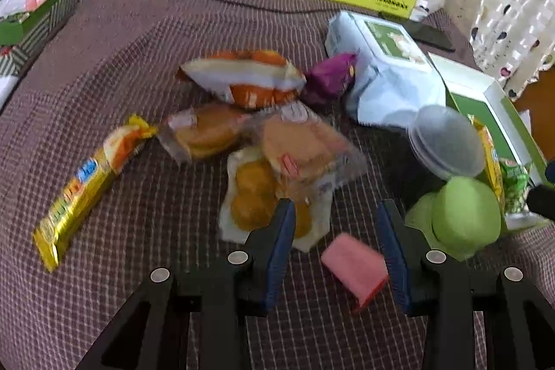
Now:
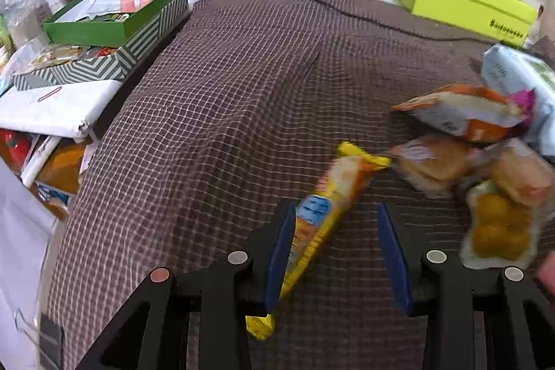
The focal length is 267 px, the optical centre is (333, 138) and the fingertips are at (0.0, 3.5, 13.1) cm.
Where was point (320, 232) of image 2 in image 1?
[85, 188]
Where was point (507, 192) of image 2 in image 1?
[269, 161]
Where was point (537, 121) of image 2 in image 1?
[360, 85]
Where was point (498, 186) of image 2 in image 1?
[263, 154]
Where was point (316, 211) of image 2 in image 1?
[86, 171]
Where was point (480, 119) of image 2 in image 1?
[249, 84]
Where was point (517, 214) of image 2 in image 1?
[277, 184]
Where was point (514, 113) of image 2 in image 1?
[289, 74]
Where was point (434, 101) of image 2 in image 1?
[187, 68]
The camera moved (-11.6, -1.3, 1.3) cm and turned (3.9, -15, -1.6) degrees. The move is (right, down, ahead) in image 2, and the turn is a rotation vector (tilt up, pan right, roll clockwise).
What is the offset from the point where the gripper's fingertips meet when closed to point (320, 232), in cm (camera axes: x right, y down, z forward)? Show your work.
Same point in image 1: (85, 188)
Lens distortion: too large to triangulate
Depth ≈ 13.4 cm
Right of the camera ≈ -0.7 cm
Down from the camera ≈ 4.9 cm
From the fingertips = (right, down, depth) - fingertips = (-0.7, 4.9, 13.4) - (0.0, 3.5, 13.1) = (-0.7, 1.4, 0.3) cm
If I closed now, would that point be between the fingertips? maybe
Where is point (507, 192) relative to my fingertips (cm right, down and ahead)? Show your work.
Same point in image 1: (269, 161)
Lens distortion: too large to triangulate
Depth ≈ 15.1 cm
Right of the camera ≈ 11.9 cm
Down from the camera ≈ 3.7 cm
From the fingertips = (right, down, depth) - fingertips = (11.9, 3.7, 15.1) - (0.0, 3.5, 13.1) = (11.9, 0.2, 2.0) cm
If I closed now, would that point be between the fingertips? no
